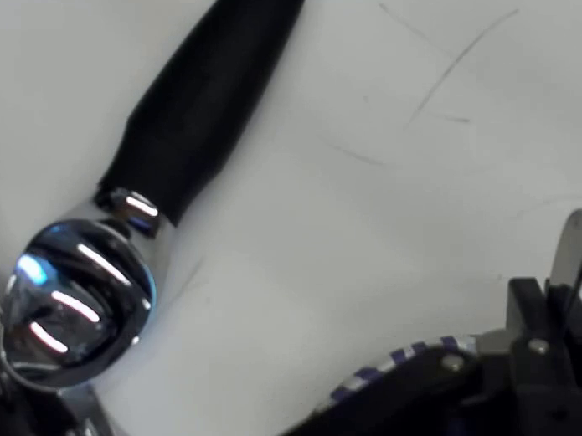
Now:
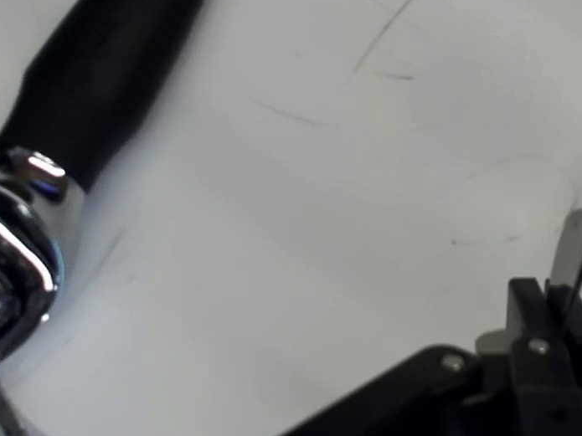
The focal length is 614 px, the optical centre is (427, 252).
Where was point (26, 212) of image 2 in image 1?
[125, 247]
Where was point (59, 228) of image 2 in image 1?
[153, 260]
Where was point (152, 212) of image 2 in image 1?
[229, 242]
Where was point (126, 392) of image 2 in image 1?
[200, 403]
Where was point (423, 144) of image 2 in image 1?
[475, 184]
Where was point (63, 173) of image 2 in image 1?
[156, 212]
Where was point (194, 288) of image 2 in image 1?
[262, 312]
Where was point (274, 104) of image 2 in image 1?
[340, 144]
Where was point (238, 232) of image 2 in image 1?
[303, 262]
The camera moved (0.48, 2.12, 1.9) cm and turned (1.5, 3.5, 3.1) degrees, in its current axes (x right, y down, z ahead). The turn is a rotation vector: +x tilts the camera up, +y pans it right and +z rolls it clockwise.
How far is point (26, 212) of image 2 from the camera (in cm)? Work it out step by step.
Match in image 1: (125, 247)
Lens distortion: small
Without the rotation = (125, 247) rotated by (-1.5, -3.5, -3.1) degrees = (77, 281)
Parallax in y = 281 - 212 = 69 px
Pixels from centre = 281 - 252 = 29 px
Depth = (focal length · move down - pixels from centre · move ahead) / parallax = (614 · 2.12 - 29 · 1.9) / 69 = (1301.68 - 55.1) / 69 = 1246.58 / 69 = 18.1 cm
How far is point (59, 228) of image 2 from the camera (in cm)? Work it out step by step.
Match in image 1: (153, 260)
Lens distortion: small
Without the rotation = (153, 260) rotated by (-1.5, -3.5, -3.1) degrees = (108, 293)
Parallax in y = 293 - 228 = 65 px
Pixels from centre = 293 - 252 = 41 px
Depth = (focal length · move down - pixels from centre · move ahead) / parallax = (614 · 2.12 - 41 · 1.9) / 65 = (1301.68 - 77.9) / 65 = 1223.78 / 65 = 18.8 cm
